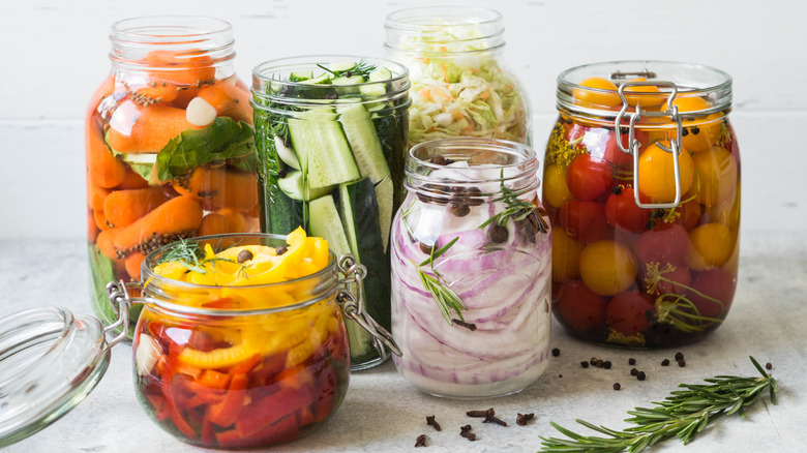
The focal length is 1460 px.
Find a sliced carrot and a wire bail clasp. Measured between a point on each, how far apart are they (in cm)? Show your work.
Sliced carrot: pixel (160, 223), depth ≈ 82.1 cm
Wire bail clasp: pixel (636, 143), depth ≈ 79.8 cm
Gap in the image plane ≈ 26.8 cm
Depth gap = 82.1 - 79.8 = 2.3 cm
Distance = √(gap in the image plane² + depth gap²) = √(26.8² + 2.3²) = 26.9 cm
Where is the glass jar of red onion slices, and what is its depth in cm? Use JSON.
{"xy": [472, 269], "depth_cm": 75.2}
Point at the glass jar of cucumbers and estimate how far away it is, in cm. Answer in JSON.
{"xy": [336, 164], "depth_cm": 78.5}
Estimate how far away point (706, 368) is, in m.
0.82
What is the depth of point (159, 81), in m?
0.82
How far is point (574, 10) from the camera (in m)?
1.02
